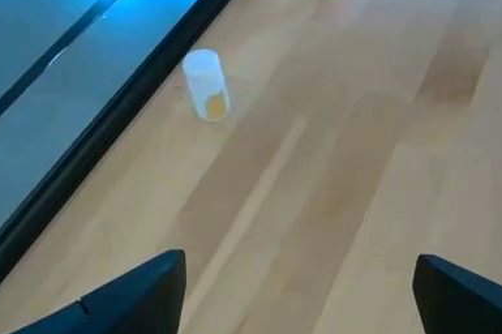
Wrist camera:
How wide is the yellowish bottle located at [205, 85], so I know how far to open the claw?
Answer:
35 mm.
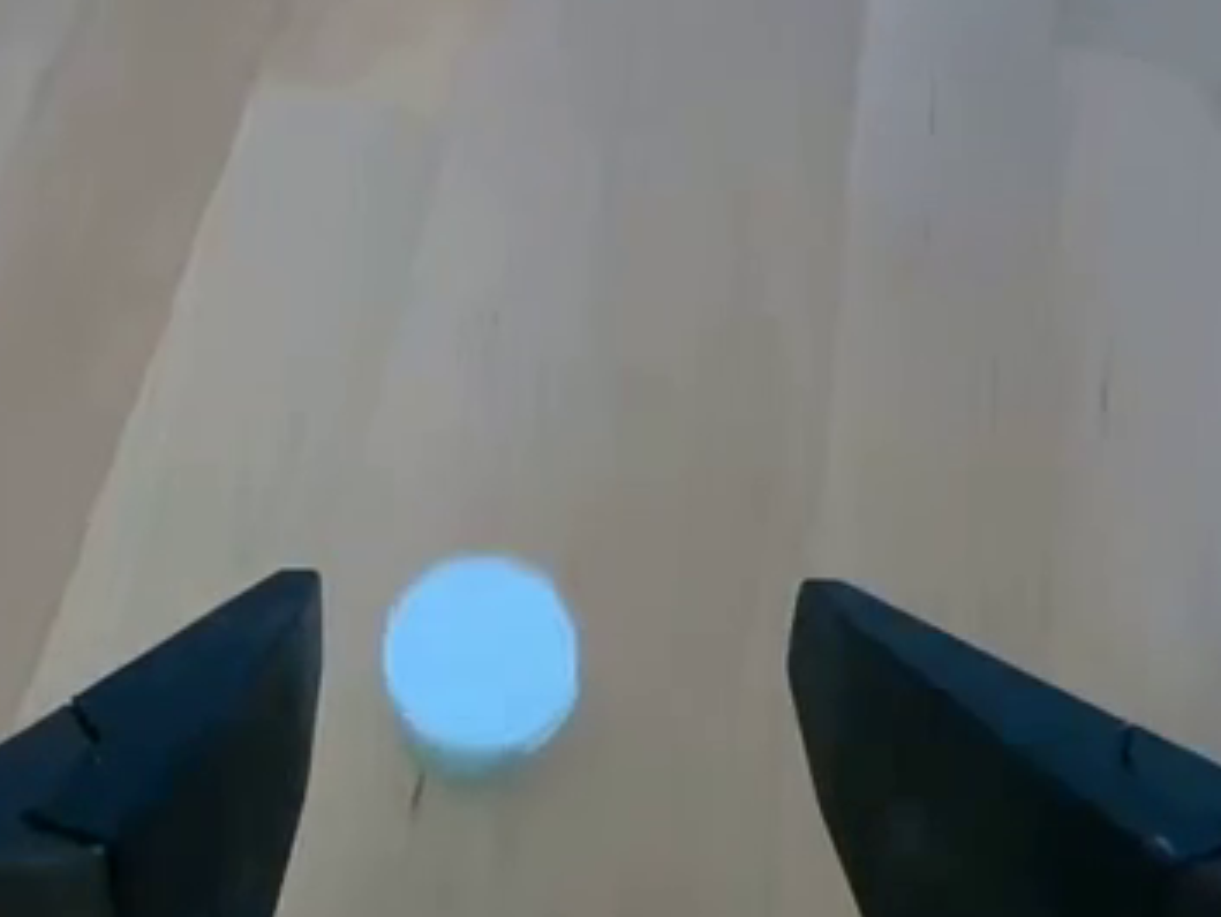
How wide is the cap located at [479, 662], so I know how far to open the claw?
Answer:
27 mm.
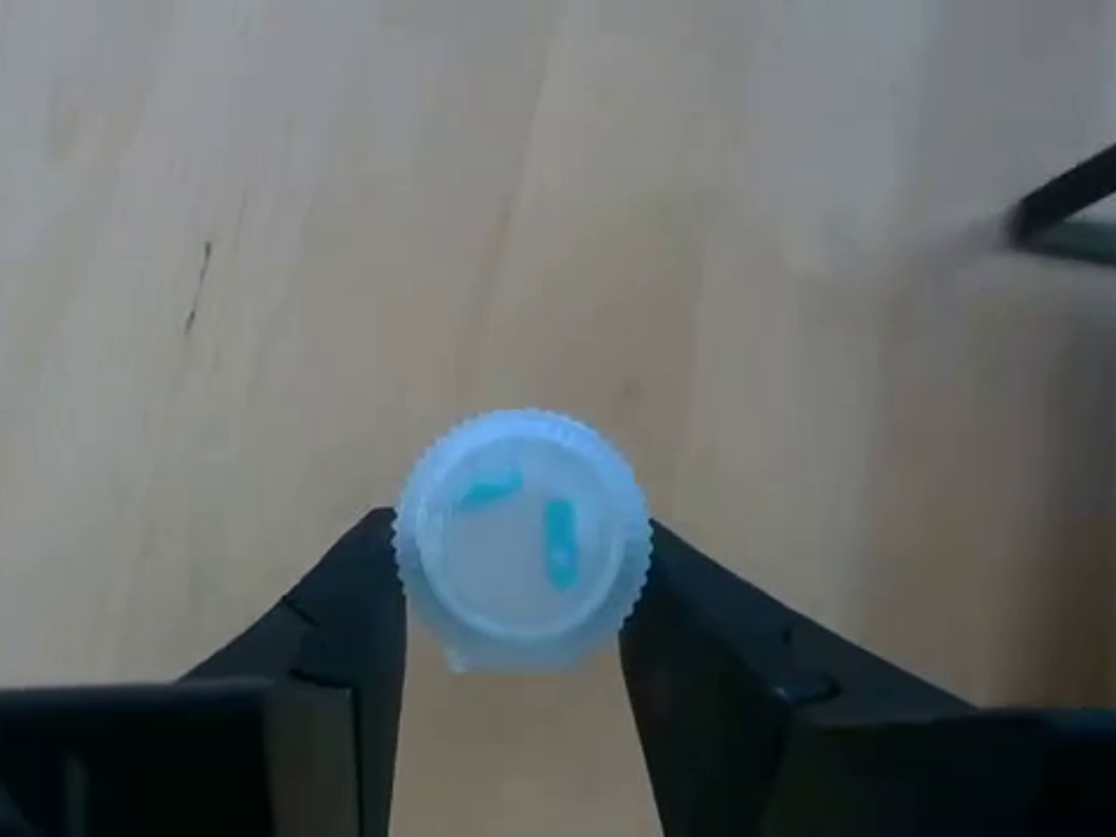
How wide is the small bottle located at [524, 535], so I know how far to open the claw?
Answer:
32 mm.
